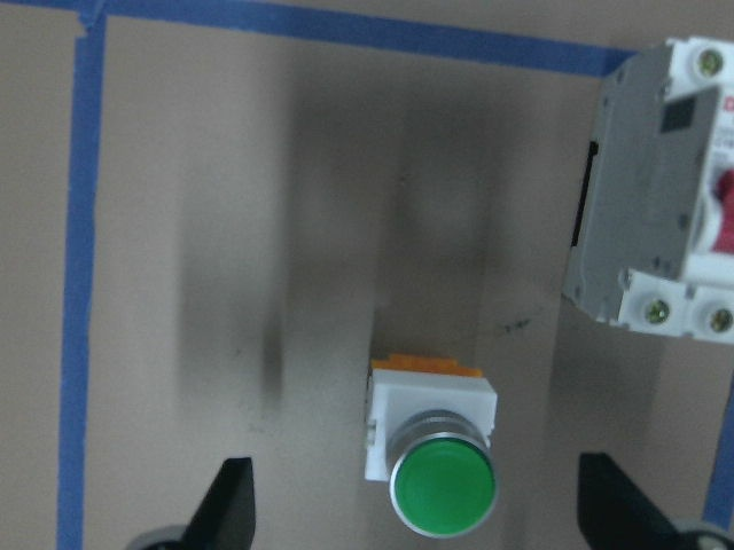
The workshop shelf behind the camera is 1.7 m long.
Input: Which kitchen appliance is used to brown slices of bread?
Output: A toaster
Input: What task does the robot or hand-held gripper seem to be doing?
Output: Picking up a green push button
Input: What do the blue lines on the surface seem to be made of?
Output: They seem to be made of adhesive tape.
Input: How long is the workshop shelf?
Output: The workshop shelf is 1.7 m long.
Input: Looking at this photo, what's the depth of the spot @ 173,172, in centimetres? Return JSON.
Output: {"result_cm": 18.1}
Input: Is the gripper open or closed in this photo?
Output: The gripper is open.
